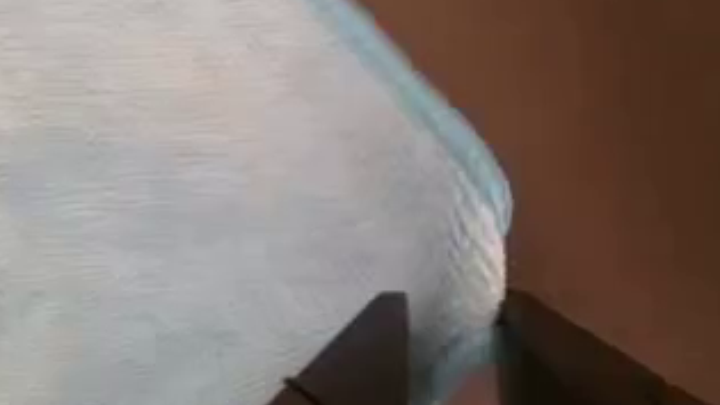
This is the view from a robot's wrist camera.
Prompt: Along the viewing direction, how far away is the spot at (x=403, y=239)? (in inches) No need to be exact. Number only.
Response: 6

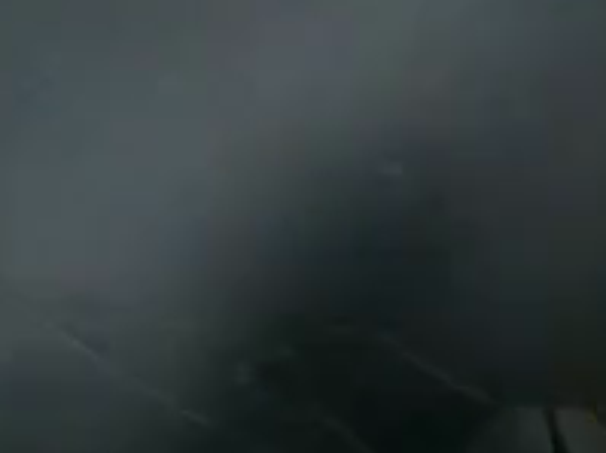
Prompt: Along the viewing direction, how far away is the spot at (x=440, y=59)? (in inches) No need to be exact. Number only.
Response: 5

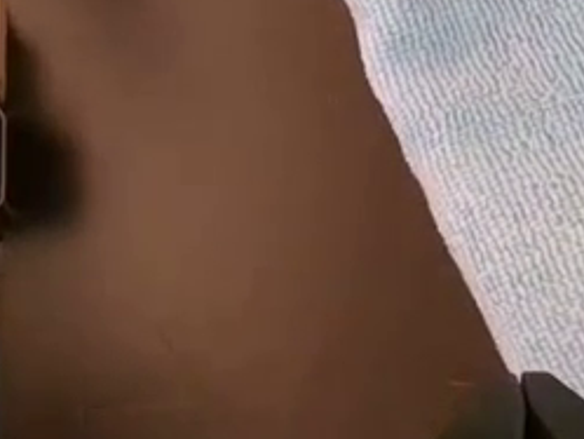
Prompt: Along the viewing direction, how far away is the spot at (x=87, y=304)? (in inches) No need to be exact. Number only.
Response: 11

